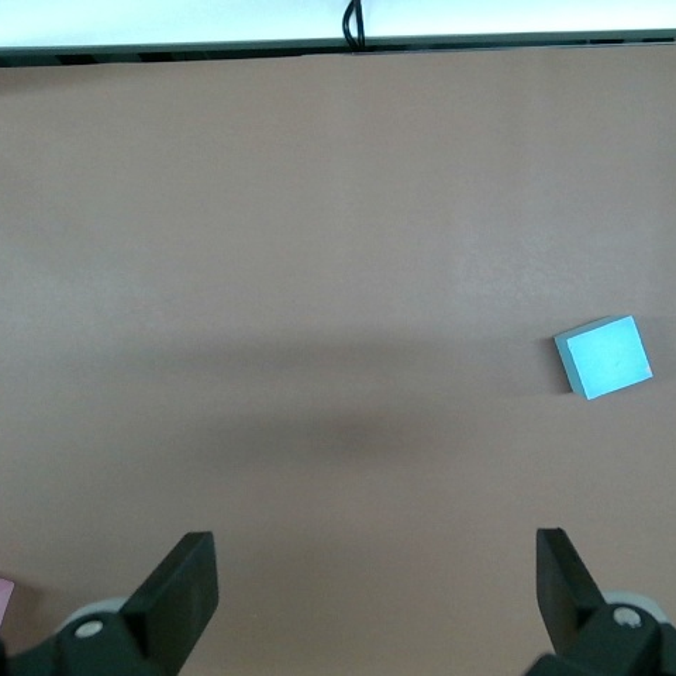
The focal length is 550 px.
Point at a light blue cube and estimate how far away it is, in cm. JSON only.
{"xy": [602, 352], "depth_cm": 48.5}
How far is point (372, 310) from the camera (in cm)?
54.9
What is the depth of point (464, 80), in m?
0.531
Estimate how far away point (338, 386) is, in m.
0.554
